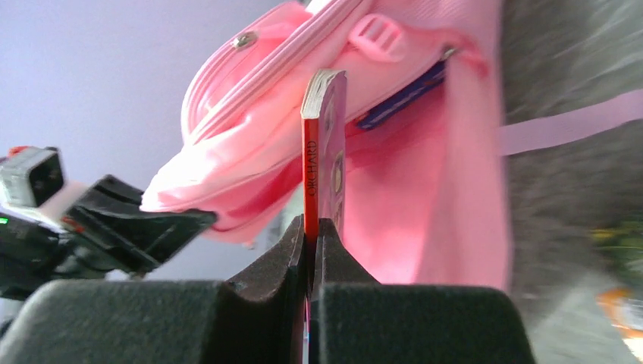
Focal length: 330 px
- closer to viewer pixel x=95, y=42 vs pixel x=550, y=349: pixel x=550, y=349
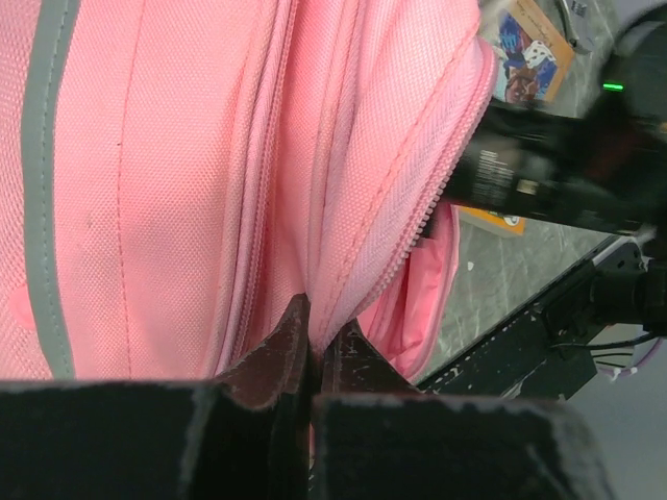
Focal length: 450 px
- closer to viewer pixel x=151, y=271 vs pixel x=608, y=301: pixel x=151, y=271
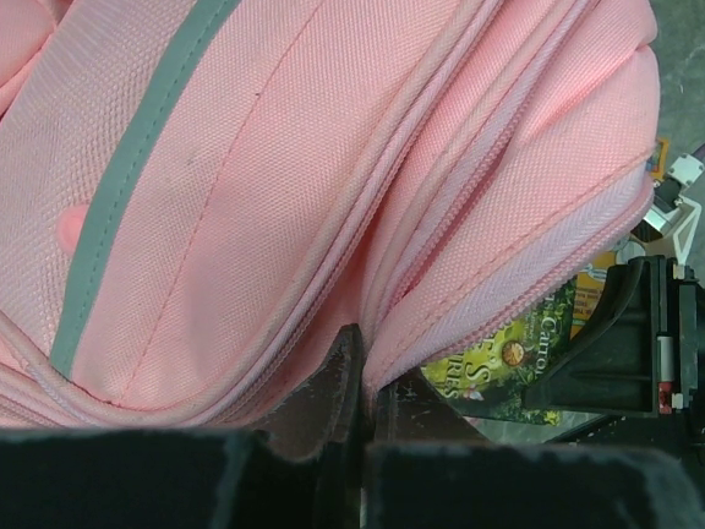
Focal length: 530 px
- closer to viewer pixel x=154, y=64 vs pixel x=405, y=272: pixel x=405, y=272
